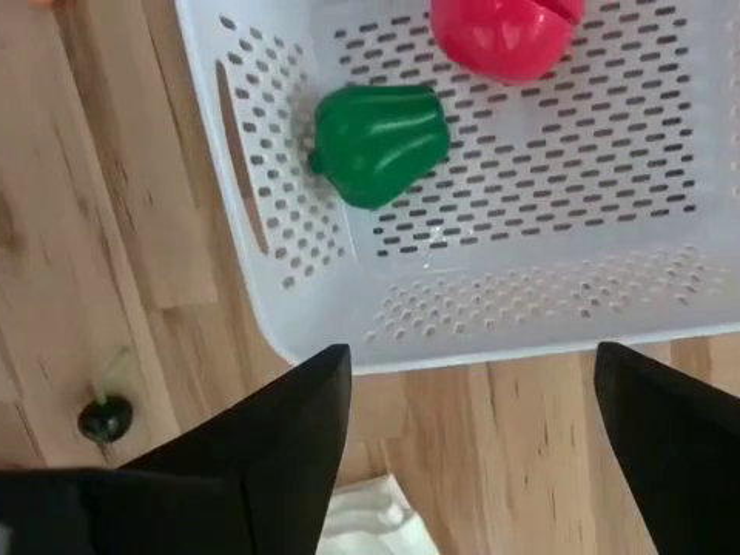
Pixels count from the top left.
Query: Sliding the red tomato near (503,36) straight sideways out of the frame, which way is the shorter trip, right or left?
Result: Right.
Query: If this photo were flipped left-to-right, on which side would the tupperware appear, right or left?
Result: Left.
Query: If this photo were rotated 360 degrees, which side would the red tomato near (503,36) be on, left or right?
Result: Right.
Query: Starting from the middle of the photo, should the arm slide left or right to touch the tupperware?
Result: Right.
